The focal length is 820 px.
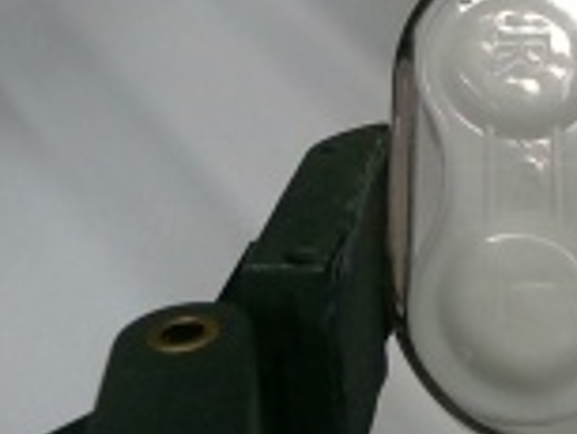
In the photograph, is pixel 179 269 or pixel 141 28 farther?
pixel 141 28

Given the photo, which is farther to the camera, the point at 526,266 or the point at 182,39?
the point at 182,39

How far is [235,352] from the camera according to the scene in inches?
2.72

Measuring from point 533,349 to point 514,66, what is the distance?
0.030m

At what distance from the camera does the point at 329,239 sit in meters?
0.077

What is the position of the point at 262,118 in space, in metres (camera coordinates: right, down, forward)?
(-0.008, -0.036, 0.305)

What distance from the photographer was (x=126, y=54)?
0.332m

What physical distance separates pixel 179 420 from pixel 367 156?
4.0 cm

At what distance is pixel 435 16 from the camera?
0.089m

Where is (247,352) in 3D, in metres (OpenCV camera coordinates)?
(-0.003, 0.011, 0.069)

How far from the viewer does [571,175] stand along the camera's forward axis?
8.2cm

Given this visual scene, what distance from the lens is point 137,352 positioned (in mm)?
71

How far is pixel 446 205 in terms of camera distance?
8.6 cm

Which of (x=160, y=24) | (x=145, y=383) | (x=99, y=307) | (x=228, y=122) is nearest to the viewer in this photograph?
(x=145, y=383)

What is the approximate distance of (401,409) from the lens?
24.1cm

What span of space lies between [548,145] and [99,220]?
0.228 meters

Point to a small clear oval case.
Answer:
(563, 194)

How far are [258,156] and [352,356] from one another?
22.2cm
